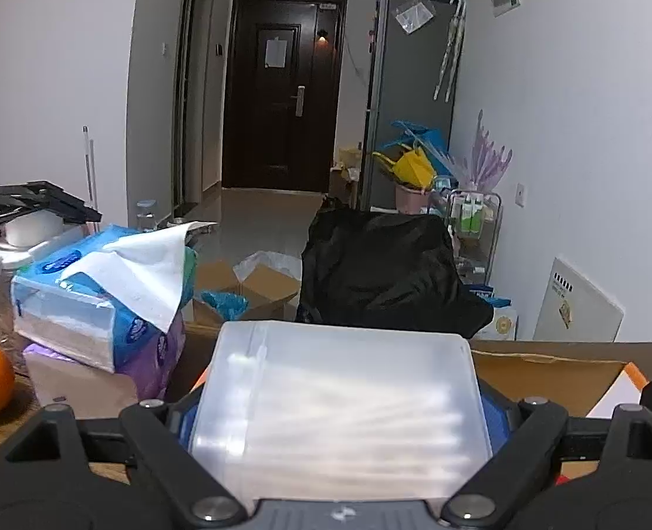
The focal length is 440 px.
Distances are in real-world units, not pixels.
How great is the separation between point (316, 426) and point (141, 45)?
2795 millimetres

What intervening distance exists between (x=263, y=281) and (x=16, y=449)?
178.8cm

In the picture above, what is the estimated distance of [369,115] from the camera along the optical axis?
2709 mm

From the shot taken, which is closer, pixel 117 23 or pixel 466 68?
pixel 117 23

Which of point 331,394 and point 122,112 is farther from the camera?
point 122,112

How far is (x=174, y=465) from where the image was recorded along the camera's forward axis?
71 mm

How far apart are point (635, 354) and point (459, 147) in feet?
7.355

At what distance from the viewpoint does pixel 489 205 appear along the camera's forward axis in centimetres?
181.2

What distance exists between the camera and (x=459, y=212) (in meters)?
1.808

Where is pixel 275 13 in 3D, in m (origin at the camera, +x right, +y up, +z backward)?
(-0.539, 2.562, -3.948)

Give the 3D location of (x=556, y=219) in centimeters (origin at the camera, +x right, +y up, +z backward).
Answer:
(78.6, 15.8, -135.2)

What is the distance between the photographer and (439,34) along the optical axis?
2.510 m

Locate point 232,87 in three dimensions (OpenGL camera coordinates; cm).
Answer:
(-98.2, 182.9, -421.9)

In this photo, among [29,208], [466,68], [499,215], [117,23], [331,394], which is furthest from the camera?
[466,68]

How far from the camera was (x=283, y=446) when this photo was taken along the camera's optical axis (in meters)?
0.101

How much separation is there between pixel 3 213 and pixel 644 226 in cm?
122.5

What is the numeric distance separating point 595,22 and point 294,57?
139.83 inches

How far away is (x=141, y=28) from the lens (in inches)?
86.46

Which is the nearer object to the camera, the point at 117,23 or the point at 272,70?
the point at 117,23

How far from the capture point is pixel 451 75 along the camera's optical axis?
8.570 ft

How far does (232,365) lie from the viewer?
4.73 inches

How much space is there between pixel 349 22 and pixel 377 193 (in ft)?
7.529

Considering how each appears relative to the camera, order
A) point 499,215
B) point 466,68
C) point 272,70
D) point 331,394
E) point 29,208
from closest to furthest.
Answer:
1. point 331,394
2. point 29,208
3. point 499,215
4. point 466,68
5. point 272,70
